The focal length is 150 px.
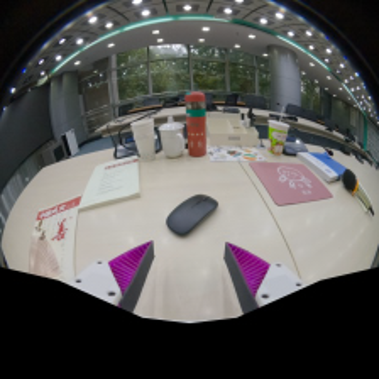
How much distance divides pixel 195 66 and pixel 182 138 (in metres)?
5.243

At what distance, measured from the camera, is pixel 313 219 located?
244mm

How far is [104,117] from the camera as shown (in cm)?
414.6

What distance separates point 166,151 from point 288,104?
3883 mm

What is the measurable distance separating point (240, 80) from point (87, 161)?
19.114 ft

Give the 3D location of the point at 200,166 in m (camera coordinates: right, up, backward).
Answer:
(0.033, 0.069, -0.453)

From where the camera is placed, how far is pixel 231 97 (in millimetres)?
2471

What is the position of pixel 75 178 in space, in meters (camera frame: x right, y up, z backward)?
(-0.461, 0.042, -0.461)

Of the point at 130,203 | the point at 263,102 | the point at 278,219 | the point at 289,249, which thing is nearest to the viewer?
the point at 289,249

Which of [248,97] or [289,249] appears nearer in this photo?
[289,249]

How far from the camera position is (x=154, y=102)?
3.722 metres

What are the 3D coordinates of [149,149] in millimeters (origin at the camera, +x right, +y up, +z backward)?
(-137, 134, -482)

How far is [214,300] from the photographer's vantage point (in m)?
0.156

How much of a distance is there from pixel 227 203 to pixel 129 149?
450 mm

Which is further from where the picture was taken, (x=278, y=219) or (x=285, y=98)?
(x=285, y=98)

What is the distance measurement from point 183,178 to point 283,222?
27.5cm

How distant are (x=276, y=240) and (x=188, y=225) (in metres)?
0.164

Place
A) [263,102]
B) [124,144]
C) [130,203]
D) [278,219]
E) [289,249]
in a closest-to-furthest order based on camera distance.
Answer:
[289,249], [278,219], [130,203], [124,144], [263,102]

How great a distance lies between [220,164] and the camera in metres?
0.455

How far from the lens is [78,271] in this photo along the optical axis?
0.177 meters

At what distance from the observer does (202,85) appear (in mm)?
4236

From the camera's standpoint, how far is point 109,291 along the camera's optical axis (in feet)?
0.201

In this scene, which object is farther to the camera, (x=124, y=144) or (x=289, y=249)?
(x=124, y=144)
